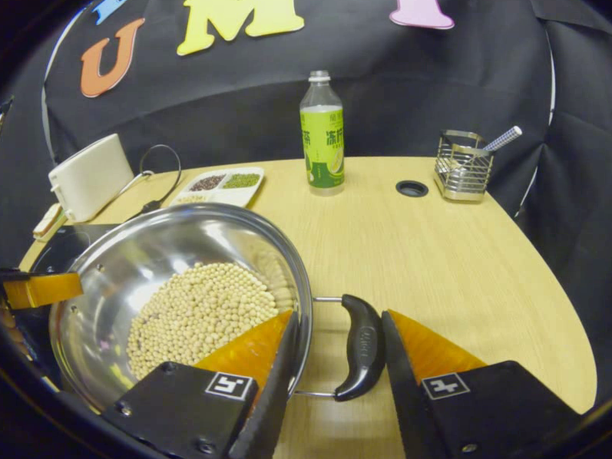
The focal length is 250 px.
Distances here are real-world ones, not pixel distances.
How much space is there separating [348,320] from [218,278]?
0.458 feet

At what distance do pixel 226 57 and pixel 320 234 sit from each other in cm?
58.3

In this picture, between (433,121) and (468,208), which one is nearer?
(468,208)

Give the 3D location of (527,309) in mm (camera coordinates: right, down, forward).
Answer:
(226, 100, 165)

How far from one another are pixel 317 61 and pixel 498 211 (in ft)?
1.784

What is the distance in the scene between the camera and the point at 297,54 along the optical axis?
45.7cm

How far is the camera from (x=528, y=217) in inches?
23.91

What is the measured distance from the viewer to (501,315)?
0.565ft

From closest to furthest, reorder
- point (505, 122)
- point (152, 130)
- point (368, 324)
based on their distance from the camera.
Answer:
point (368, 324), point (505, 122), point (152, 130)

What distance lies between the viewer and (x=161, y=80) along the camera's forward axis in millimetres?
492

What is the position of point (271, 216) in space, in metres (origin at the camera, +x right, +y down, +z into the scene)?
(-0.052, -0.021, 0.363)

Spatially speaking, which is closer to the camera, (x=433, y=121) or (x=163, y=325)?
(x=163, y=325)

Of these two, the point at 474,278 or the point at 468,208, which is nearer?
the point at 474,278

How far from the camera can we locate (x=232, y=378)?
7.1cm

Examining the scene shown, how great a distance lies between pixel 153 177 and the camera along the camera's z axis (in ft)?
1.837

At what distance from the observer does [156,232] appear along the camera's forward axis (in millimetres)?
246

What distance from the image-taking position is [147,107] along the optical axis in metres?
0.543

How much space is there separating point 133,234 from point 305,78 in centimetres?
53.3

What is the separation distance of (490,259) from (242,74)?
68.1 centimetres

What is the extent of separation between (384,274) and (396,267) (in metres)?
0.018

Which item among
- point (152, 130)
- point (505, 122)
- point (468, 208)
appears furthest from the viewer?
point (152, 130)

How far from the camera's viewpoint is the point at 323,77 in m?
0.282

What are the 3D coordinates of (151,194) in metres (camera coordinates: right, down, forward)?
(-0.350, -0.084, 0.471)
